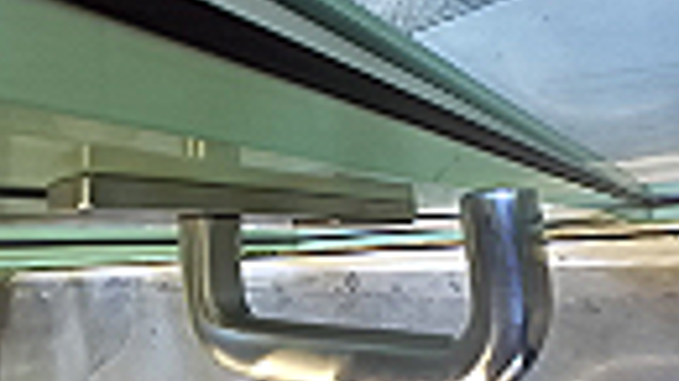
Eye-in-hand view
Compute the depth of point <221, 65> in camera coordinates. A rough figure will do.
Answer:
Depth: 10 centimeters.
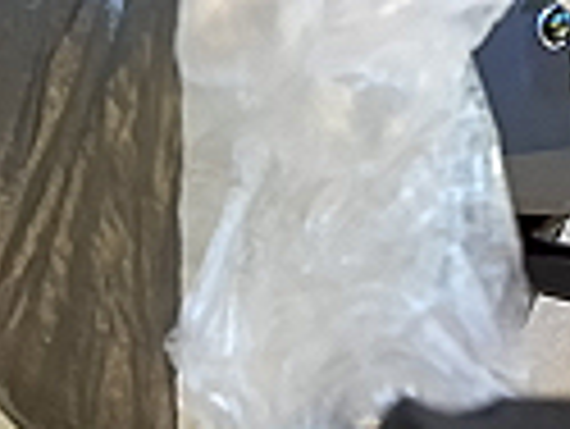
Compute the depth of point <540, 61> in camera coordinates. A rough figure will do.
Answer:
Depth: 54 centimeters.
